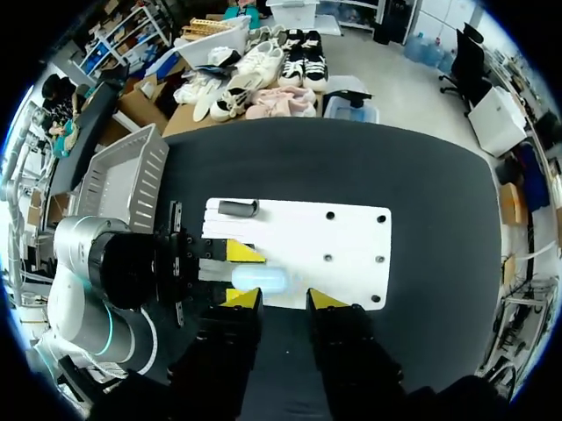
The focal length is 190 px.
How far from the camera would you say the case at 260,279 is, in cm? Round it.
Roughly 14 cm from the viewpoint.
what is distance of the plate at 307,237 to the camera
[cm] Round it.
Roughly 26 cm from the viewpoint.
what depth is the spot at 287,360 at
[cm] Round it.
Maybe 24 cm.
How far does the case at 260,279 sit from the plate at 307,237, in cm? Round it.
About 13 cm, straight-line.
am i right that the spot at 345,167 is further from camera than the spot at 392,276
Yes.
I'm trying to figure out if the spot at 315,375 or the spot at 167,180 is closer to the camera. Which?
The spot at 315,375 is closer.
Tell me the distance from the viewpoint to the spot at 190,110. [cm] Round it.
The camera is 66 cm from the spot at 190,110.
Check whether the distance from the camera to the spot at 188,174 is below 10 cm.
No.
